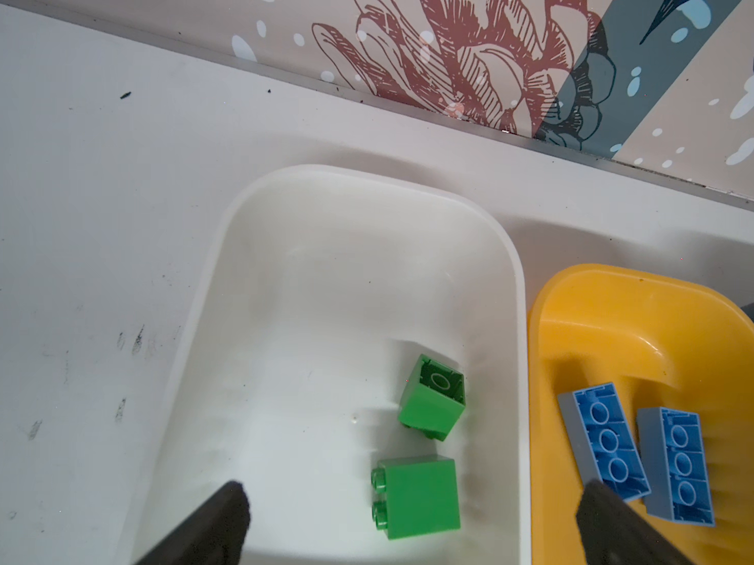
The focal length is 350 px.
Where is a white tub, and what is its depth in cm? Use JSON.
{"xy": [371, 183], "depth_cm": 19.9}
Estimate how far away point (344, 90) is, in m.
0.32
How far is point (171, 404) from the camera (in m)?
0.14
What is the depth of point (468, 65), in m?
0.30
